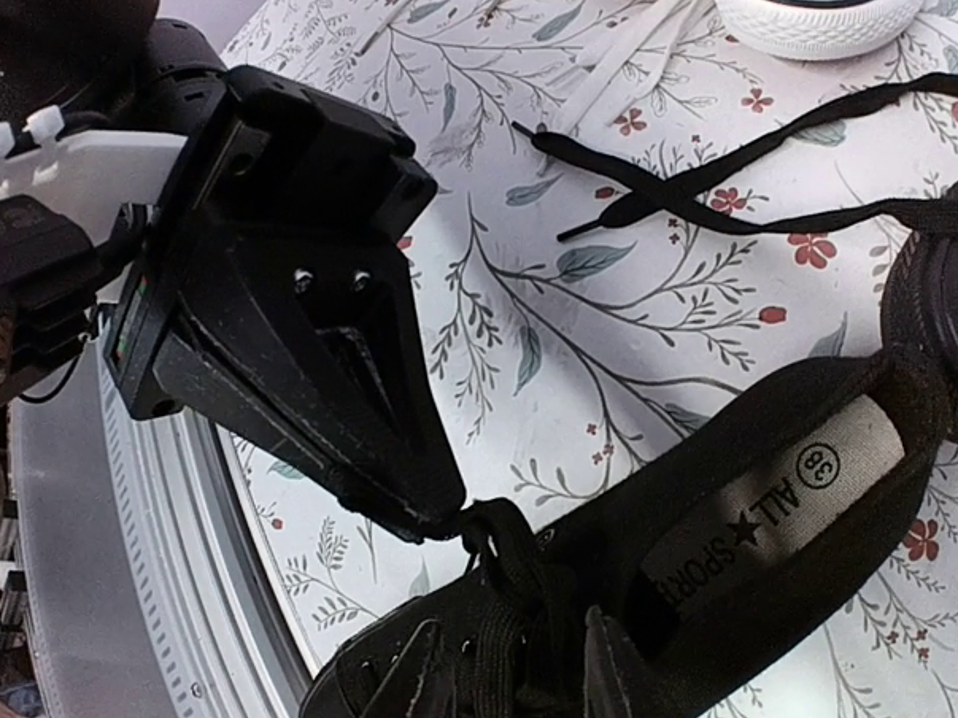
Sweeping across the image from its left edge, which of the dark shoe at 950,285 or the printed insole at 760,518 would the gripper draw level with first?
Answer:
The printed insole
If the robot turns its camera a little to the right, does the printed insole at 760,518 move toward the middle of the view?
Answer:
Yes
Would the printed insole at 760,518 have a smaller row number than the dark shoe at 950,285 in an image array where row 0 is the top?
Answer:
No
